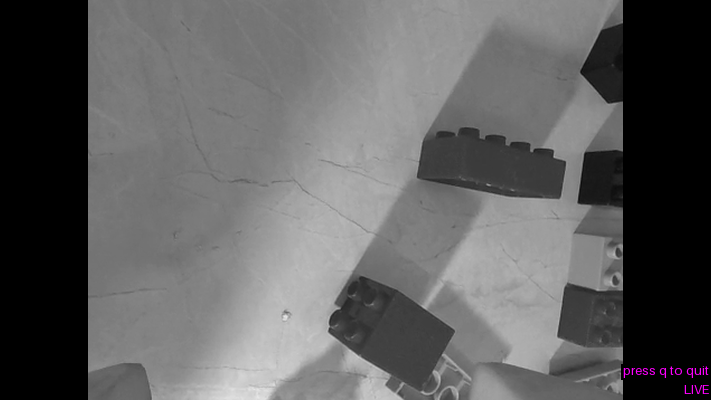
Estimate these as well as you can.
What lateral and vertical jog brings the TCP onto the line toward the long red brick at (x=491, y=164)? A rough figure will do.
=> 8 centimetres to the right; 1 centimetre up
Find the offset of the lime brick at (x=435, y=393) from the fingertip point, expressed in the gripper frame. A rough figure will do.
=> 7 centimetres to the right; 10 centimetres down; 9 centimetres forward
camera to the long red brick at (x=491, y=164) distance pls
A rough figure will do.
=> 20 centimetres
